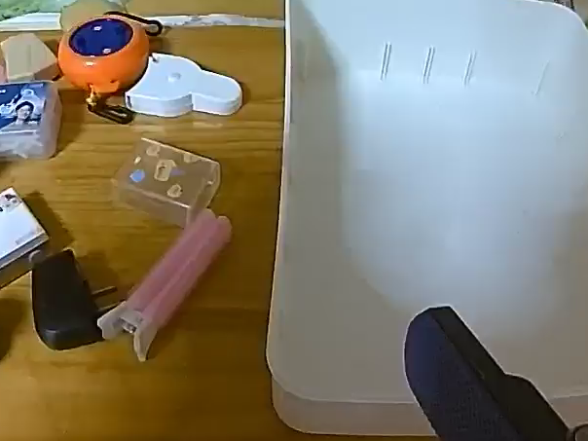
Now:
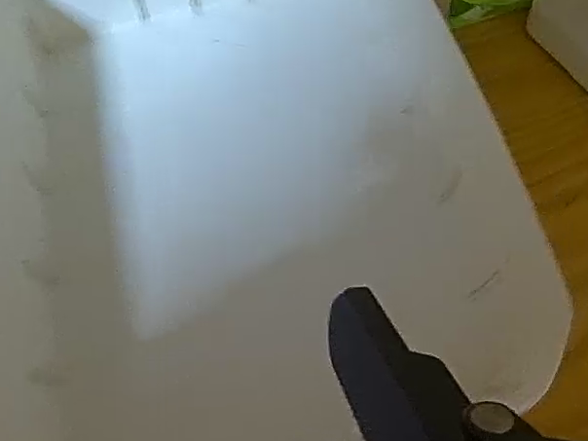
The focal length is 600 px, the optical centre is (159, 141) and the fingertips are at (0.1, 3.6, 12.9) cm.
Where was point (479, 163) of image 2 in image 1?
out of view
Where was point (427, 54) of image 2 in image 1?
out of view
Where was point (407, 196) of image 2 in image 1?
[568, 257]
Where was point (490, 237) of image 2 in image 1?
out of view
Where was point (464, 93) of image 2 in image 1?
out of view
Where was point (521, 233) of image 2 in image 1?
out of view
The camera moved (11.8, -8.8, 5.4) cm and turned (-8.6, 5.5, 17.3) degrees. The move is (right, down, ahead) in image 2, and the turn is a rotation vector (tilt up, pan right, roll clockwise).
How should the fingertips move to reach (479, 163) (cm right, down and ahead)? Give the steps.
Same point in image 1: out of view, so can't triangulate
Depth by eye ≈ 25.5 cm
Right of the camera ≈ 15.1 cm
Down from the camera ≈ 1.1 cm
From the fingertips = (right, down, depth) - fingertips = (15.1, 1.1, 25.5) - (0.1, 3.6, 12.9) = (15.0, -2.5, 12.6) cm
Between the fingers? no
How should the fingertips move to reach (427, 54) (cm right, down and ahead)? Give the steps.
Same point in image 1: out of view, so can't triangulate
Depth by eye ≈ 29.0 cm
Right of the camera ≈ 14.1 cm
Down from the camera ≈ -4.6 cm
From the fingertips = (right, down, depth) - fingertips = (14.1, -4.6, 29.0) - (0.1, 3.6, 12.9) = (14.0, -8.2, 16.1) cm
Between the fingers? no
